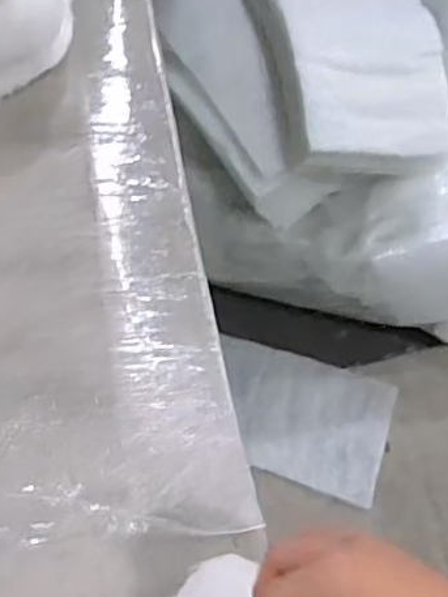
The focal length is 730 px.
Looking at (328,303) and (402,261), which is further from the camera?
(328,303)

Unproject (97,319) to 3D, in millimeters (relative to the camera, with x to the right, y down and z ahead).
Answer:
(-121, 21, 699)

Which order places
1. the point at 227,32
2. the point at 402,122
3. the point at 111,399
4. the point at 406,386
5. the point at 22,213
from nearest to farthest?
1. the point at 111,399
2. the point at 22,213
3. the point at 402,122
4. the point at 227,32
5. the point at 406,386

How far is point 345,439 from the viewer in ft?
4.656

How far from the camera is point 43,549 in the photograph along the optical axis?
0.588 m

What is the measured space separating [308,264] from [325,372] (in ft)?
0.732

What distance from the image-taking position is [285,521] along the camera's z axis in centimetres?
138.9

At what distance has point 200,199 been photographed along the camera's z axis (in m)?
1.356

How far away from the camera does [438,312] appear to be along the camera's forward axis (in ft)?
4.533

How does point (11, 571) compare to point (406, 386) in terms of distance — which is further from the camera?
point (406, 386)

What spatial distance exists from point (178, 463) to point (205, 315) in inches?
6.19

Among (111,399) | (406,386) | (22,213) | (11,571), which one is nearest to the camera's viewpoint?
(11,571)

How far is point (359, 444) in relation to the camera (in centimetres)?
141.1

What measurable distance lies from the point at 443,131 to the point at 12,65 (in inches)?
28.39

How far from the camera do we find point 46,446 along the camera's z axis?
2.080 feet

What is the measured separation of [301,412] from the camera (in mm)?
1439

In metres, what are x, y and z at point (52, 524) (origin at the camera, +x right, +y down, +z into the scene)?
(-0.144, 0.190, 0.598)

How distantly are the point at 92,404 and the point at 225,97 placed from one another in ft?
2.543

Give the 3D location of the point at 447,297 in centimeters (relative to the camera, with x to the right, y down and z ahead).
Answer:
(40.2, 0.0, 133.7)

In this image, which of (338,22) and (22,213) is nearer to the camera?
(22,213)

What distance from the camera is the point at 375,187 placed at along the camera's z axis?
4.388 feet

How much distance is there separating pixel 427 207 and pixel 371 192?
11.0 centimetres

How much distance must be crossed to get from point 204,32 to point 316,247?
0.423 m
